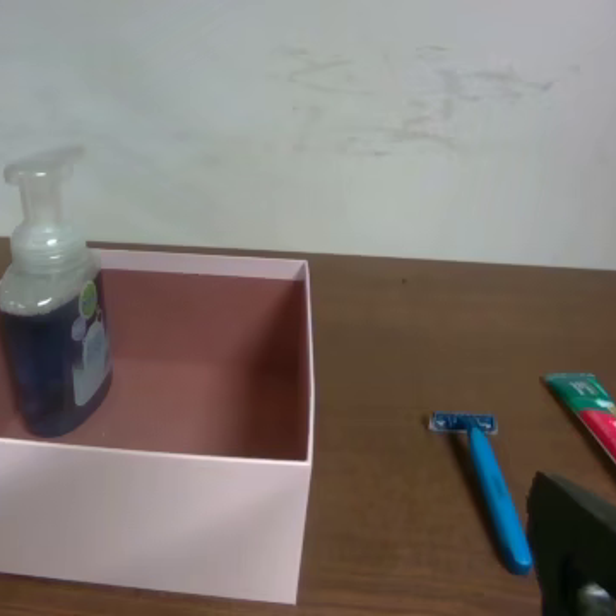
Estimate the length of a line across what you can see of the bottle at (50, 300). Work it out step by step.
True span ~ 17.2 cm
Edge pixels: (30, 158), (69, 432)
Span in pixels = sqrt((69 - 30)**2 + (432 - 158)**2) = 277 px
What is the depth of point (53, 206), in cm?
31.1
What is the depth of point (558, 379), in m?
0.41
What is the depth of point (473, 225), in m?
0.60
